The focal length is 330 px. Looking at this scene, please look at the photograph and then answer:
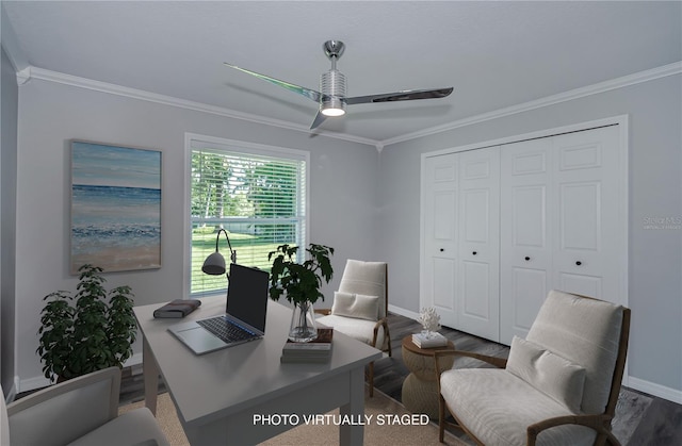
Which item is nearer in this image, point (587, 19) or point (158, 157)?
point (587, 19)

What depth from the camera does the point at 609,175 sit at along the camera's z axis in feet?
9.66

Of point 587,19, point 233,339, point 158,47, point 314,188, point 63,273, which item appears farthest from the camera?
point 314,188

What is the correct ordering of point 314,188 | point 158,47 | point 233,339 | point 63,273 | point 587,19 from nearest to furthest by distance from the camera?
point 233,339
point 587,19
point 158,47
point 63,273
point 314,188

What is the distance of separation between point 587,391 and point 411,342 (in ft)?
3.71

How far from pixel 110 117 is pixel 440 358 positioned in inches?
135

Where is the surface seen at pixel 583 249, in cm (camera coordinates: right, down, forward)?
(228, 25, 311)

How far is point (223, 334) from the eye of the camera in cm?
163

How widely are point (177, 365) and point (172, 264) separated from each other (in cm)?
230

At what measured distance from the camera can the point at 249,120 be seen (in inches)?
152

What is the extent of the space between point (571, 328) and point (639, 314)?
1566mm

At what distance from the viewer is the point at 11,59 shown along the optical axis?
238 centimetres

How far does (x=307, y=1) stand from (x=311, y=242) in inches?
116

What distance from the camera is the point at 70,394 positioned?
142cm

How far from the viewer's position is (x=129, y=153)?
307 centimetres

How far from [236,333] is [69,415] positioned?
28.4 inches

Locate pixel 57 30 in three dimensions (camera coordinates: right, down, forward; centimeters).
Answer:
(-184, -125, 215)

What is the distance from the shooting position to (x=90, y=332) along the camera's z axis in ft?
7.52

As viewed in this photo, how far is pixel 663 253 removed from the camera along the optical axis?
2.66m

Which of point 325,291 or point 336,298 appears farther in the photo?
point 325,291

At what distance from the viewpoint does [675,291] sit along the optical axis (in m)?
2.61

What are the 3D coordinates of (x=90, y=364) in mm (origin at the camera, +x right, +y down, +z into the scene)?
(-1741, 983, 2293)
